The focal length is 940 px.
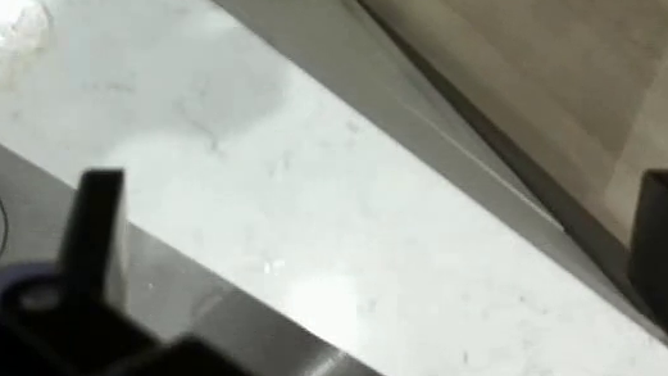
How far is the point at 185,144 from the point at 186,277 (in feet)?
1.145

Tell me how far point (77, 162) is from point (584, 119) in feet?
4.707

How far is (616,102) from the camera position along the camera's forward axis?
1.692m

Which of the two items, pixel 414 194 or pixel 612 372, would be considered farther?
pixel 612 372

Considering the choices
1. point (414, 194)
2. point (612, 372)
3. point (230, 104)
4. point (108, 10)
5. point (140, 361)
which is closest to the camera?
point (140, 361)

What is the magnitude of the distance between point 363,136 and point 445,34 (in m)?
1.154

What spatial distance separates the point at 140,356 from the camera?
0.322ft

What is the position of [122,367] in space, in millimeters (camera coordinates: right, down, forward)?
(-22, 18, 96)

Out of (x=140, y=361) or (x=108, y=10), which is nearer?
(x=140, y=361)

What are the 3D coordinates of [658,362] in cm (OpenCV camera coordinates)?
(16.4, 8.8, 52.3)

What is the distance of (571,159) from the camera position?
173.7cm

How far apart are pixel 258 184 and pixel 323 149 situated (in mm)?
31

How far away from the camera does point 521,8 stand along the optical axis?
153.4 cm

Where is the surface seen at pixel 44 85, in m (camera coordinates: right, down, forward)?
(-0.108, -0.038, 0.340)

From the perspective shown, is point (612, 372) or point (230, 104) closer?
point (230, 104)

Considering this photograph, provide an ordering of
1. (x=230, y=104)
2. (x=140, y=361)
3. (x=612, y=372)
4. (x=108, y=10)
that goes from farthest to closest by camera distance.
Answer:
1. (x=612, y=372)
2. (x=230, y=104)
3. (x=108, y=10)
4. (x=140, y=361)

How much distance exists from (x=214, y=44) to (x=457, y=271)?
0.557 feet

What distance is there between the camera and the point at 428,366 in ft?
1.581

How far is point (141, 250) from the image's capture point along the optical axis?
68.4 centimetres

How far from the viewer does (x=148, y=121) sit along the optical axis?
14.24 inches

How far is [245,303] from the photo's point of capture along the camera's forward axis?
734 millimetres

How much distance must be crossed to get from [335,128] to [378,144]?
2.1 centimetres

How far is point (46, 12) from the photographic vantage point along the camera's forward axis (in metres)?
0.324
